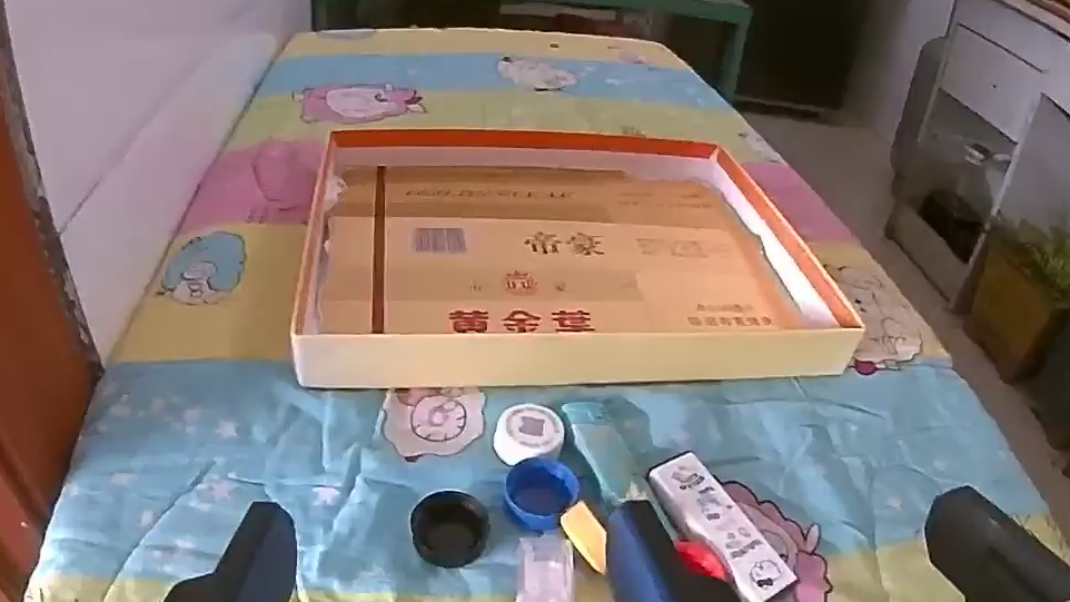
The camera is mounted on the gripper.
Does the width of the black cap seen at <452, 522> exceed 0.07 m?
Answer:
No.
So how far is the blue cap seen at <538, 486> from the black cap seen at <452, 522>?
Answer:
0.042 m.
